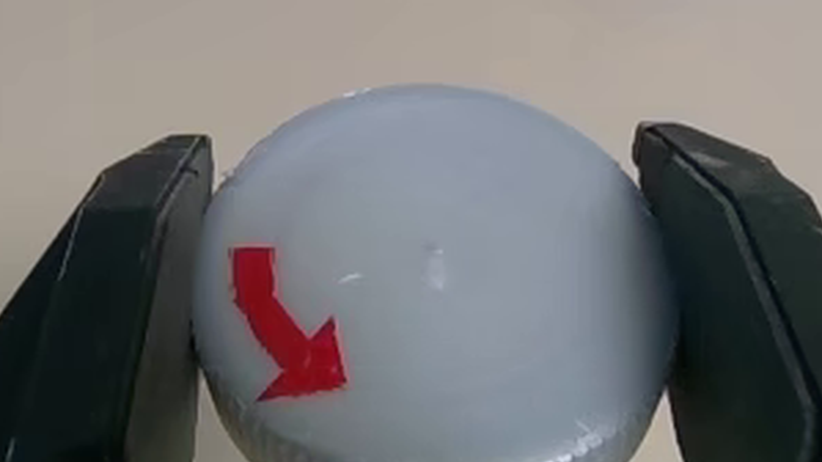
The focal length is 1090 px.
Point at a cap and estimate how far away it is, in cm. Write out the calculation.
Location: (438, 314)
Edges: (193, 313), (674, 313)
Size in pixels = 674 - 193 = 481 px
True size: about 4.8 cm
Depth = focal length * true size / size in pixels = 1090 * 4.8 / 481 = 10.9 cm
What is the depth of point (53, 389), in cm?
8.2
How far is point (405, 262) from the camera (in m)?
0.106
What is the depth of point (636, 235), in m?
0.112
